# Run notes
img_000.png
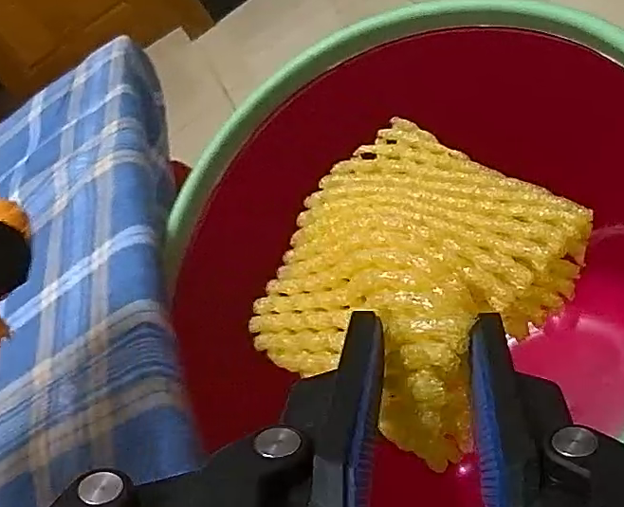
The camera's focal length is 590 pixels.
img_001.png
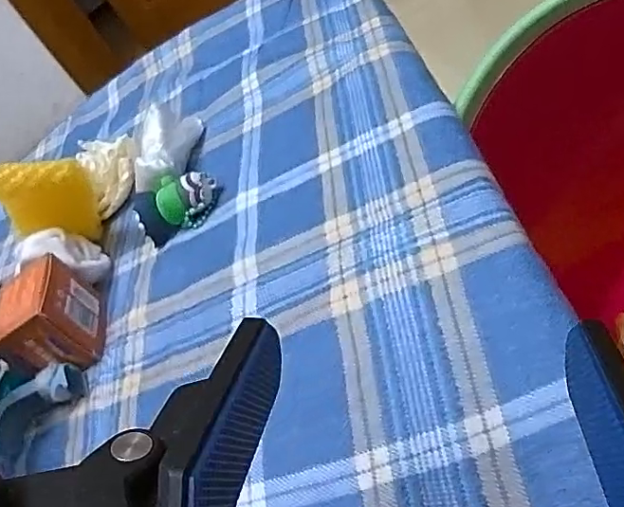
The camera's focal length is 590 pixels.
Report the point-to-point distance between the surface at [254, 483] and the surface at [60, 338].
131 millimeters.
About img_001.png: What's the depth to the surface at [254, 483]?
196 millimeters.
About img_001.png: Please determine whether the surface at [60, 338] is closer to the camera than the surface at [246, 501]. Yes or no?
No.
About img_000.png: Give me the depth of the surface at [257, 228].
305 millimeters.
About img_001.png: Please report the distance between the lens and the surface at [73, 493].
73 millimeters.
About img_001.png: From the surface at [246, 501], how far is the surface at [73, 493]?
132 millimeters.
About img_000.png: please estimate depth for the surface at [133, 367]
201 millimeters.
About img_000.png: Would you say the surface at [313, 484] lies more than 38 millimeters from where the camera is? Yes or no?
Yes.
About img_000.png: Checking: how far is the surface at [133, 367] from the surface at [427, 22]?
190 millimeters.
